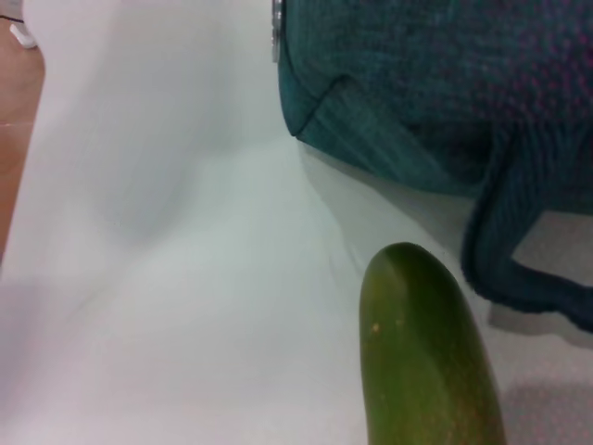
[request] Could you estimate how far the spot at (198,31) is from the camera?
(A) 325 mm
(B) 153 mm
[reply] (A) 325 mm
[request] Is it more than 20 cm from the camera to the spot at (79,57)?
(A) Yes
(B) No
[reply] (A) Yes
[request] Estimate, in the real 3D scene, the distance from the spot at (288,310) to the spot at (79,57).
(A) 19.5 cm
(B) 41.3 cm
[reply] (A) 19.5 cm
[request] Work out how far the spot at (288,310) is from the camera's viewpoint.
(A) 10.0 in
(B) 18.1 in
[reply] (A) 10.0 in
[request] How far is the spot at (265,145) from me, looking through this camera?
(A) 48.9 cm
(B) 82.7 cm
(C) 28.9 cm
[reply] (C) 28.9 cm
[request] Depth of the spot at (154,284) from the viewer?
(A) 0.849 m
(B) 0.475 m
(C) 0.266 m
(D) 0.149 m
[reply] (C) 0.266 m
